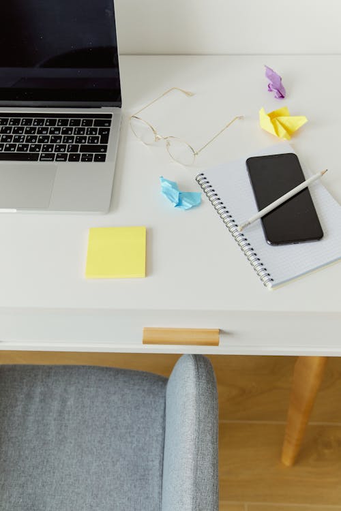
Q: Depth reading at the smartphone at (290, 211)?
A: 45.7 in
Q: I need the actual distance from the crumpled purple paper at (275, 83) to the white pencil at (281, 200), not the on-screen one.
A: 8.9 in
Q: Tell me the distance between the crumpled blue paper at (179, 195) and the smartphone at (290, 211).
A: 6.0 in
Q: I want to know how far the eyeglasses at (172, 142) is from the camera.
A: 49.2 in
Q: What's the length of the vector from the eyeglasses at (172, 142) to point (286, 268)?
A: 10.7 in
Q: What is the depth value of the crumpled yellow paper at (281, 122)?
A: 49.0 in
